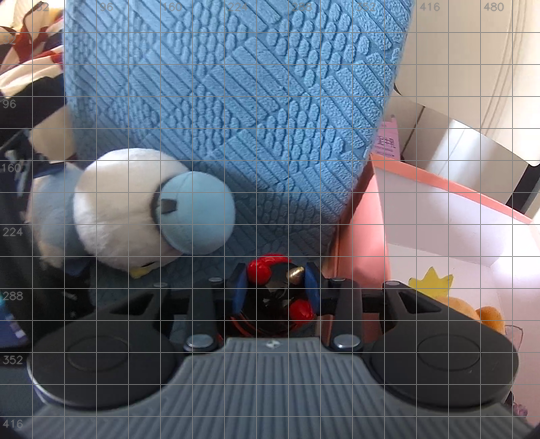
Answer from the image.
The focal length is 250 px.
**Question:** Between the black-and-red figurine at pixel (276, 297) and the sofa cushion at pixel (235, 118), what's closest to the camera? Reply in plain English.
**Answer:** Closer: the black-and-red figurine

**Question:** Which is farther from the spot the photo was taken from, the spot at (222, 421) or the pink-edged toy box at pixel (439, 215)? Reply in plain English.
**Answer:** It's the pink-edged toy box at pixel (439, 215).

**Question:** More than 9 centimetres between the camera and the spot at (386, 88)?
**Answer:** Yes.

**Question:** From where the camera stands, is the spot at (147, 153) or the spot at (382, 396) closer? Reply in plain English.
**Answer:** The spot at (382, 396) is the nearer one.

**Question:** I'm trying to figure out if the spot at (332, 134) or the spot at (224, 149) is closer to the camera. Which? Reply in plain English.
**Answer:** It looks like the spot at (332, 134) is nearer.

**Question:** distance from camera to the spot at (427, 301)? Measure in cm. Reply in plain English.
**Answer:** About 7.0 centimetres from the camera.

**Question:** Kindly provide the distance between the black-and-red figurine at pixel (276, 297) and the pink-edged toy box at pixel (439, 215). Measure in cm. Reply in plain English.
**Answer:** Around 24.2 centimetres, point to point.

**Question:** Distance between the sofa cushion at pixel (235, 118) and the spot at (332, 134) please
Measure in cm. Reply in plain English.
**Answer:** It's about 8.3 centimetres.

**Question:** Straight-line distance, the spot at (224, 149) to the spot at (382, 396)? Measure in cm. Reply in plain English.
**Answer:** About 21.9 centimetres, straight-line.

